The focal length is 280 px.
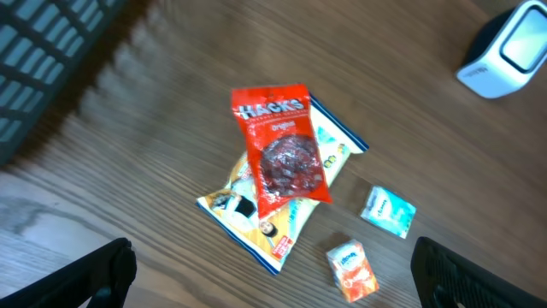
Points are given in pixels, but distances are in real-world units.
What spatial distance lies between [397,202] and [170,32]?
0.40 meters

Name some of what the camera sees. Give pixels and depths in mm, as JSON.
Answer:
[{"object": "red packet", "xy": [278, 145], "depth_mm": 341}, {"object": "larger pale packet", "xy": [256, 218], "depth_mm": 341}]

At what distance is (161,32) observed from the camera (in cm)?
36.7

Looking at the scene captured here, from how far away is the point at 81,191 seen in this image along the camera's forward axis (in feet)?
1.11

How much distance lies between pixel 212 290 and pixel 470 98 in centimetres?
52.4

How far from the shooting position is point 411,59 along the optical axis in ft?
1.50

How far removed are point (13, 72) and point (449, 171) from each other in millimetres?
584

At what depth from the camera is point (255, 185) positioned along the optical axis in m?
0.34

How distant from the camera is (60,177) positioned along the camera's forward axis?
0.33 metres

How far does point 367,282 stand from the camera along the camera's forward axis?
388 millimetres

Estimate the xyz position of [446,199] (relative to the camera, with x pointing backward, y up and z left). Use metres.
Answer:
(-0.463, -0.075, -0.290)

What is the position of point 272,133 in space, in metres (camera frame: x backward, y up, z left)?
(-0.338, 0.026, 0.002)

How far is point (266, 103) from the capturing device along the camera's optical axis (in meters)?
0.35

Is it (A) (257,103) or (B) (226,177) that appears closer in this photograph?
(A) (257,103)

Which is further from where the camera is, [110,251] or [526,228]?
[526,228]

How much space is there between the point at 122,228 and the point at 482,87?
1.954 feet

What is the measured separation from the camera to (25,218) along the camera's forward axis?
0.33m
